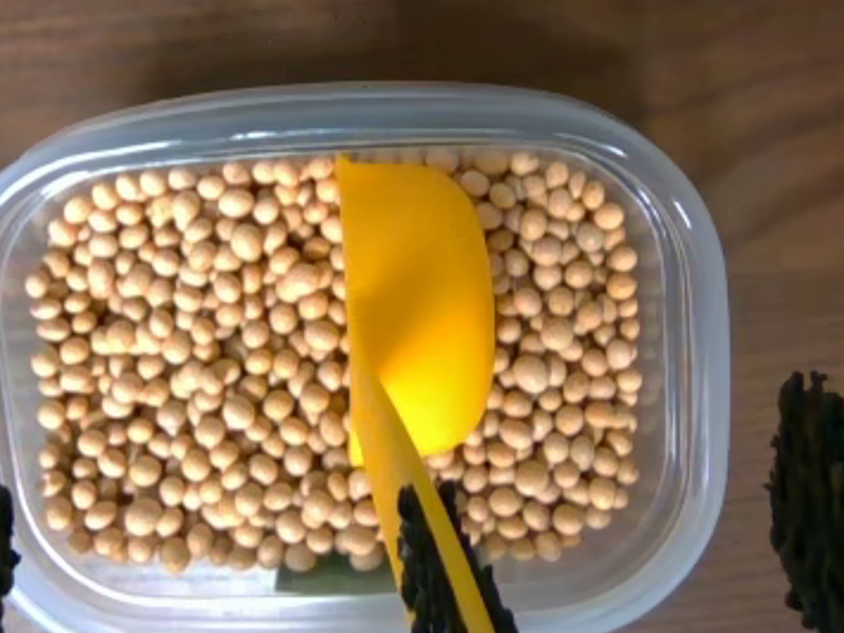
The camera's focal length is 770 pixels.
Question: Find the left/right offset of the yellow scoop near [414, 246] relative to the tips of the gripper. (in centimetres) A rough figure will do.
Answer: 1 to the right

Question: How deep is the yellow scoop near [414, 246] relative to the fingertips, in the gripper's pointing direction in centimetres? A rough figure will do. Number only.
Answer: 6

